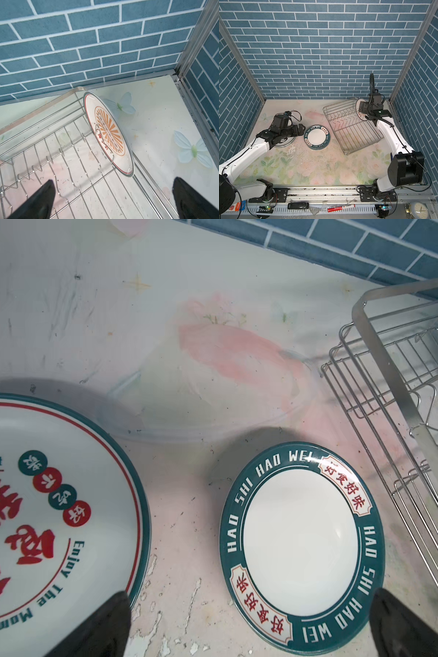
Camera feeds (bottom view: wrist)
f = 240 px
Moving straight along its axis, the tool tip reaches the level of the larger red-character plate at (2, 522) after 8 centimetres.
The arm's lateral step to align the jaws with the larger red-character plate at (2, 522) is 17 centimetres left.
